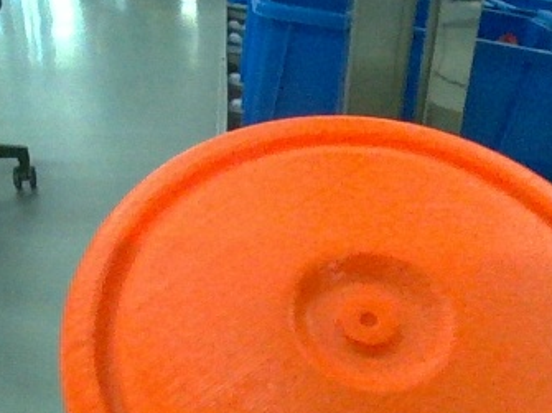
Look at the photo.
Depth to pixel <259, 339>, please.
Roughly 0.060 metres from the viewpoint.
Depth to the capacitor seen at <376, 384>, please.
Roughly 0.060 metres from the viewpoint.
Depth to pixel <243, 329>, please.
Roughly 0.060 metres from the viewpoint.
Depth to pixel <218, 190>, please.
Roughly 0.064 metres from the viewpoint.
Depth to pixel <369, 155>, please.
Roughly 0.067 metres from the viewpoint.
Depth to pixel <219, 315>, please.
Roughly 0.060 metres from the viewpoint.
